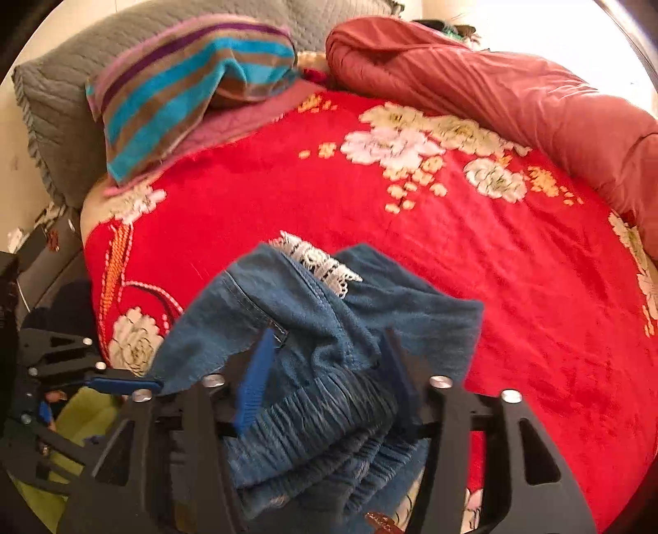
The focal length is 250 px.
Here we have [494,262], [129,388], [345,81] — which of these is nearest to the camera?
[129,388]

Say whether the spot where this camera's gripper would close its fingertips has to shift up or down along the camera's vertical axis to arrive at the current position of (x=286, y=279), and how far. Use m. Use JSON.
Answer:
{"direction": "up", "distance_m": 0.031}

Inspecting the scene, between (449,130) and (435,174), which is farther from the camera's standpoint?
(449,130)

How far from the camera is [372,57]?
544 mm

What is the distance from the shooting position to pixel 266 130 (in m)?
0.473

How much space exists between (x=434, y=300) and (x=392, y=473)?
0.382ft

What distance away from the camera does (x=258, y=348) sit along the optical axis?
0.333 ft

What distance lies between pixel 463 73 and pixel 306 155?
43.4 centimetres

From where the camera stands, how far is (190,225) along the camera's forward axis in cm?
27.8

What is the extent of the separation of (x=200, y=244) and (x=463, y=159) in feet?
1.281

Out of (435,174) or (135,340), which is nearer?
(135,340)

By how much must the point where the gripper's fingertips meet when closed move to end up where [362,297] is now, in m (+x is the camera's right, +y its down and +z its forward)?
(0.023, -0.019, 0.039)

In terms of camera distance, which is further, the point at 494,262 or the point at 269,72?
the point at 269,72

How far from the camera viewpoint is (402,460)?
9.9 centimetres

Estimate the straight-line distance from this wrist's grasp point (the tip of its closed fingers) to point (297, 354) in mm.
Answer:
18

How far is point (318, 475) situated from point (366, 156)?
0.369 meters

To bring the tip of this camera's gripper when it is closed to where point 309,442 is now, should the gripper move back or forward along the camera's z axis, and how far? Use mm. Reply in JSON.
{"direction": "back", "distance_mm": 40}

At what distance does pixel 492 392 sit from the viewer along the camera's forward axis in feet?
0.440

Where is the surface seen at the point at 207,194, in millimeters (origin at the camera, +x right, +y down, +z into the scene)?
(-170, -109, 323)

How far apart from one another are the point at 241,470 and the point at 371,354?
89mm

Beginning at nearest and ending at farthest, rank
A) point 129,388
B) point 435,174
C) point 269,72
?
point 129,388, point 435,174, point 269,72

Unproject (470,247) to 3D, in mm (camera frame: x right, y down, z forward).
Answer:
(144, -23, 222)

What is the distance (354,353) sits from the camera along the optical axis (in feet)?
0.425

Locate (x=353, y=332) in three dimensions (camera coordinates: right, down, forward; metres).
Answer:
(0.015, 0.035, 0.139)

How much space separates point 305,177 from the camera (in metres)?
0.318

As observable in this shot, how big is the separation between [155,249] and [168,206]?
96 mm

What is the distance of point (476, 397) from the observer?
0.214 feet
